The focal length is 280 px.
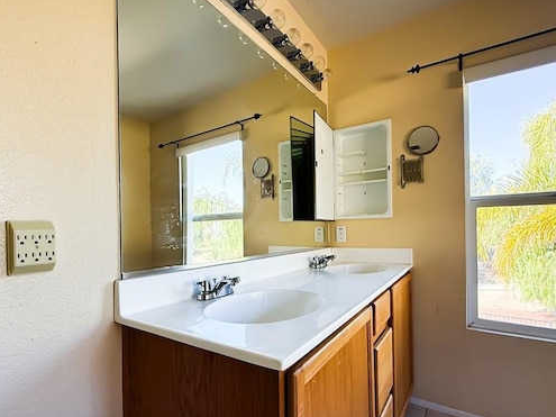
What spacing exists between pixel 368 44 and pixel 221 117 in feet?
4.62

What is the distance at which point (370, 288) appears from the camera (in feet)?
3.69

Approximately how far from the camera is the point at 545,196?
4.94 feet

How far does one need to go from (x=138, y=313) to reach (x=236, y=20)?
1343 millimetres

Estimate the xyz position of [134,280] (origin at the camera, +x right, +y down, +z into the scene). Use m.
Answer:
(-0.44, 0.23, 0.85)

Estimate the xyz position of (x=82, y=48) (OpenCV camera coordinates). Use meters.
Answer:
(-0.54, -0.44, 0.82)

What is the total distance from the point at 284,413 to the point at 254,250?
927 mm

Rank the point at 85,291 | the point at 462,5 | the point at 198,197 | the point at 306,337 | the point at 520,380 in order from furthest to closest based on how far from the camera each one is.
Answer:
the point at 462,5
the point at 520,380
the point at 198,197
the point at 85,291
the point at 306,337

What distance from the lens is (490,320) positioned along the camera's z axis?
1.60 meters

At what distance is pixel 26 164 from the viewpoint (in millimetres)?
687

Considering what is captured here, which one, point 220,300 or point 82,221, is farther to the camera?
point 220,300

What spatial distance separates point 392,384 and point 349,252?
0.95 m

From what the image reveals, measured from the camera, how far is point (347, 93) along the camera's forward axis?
7.18 ft

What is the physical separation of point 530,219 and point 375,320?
1161 mm

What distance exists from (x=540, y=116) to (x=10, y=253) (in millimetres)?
2291

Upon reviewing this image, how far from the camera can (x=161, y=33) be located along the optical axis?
3.54ft

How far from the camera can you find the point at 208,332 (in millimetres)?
678

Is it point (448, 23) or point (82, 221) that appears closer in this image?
point (82, 221)

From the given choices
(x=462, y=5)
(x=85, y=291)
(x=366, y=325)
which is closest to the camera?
(x=85, y=291)

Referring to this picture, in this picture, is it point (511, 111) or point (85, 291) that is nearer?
point (85, 291)

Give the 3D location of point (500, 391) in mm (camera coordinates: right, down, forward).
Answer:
(1243, 1029, 1495)

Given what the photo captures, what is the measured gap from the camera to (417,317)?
69.7 inches

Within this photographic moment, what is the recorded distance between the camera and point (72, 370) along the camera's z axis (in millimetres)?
716
